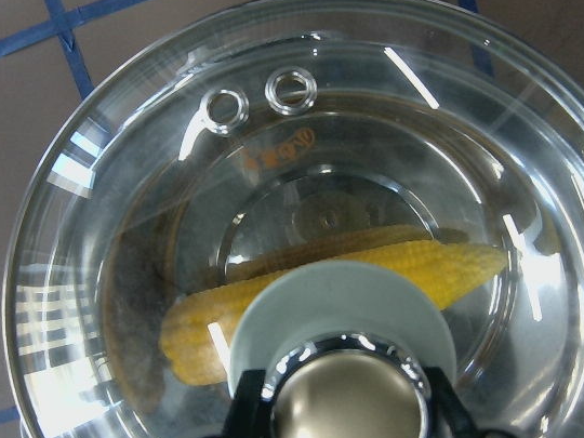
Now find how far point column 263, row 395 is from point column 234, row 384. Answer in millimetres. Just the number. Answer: 21
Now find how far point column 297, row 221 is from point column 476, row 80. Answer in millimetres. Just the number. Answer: 130
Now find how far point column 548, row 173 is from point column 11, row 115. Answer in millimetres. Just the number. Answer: 316
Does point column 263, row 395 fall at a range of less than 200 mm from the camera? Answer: Yes
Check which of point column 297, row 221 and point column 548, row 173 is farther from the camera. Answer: point column 297, row 221
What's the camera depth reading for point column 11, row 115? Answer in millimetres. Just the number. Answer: 327
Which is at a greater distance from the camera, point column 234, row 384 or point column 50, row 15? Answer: point column 50, row 15
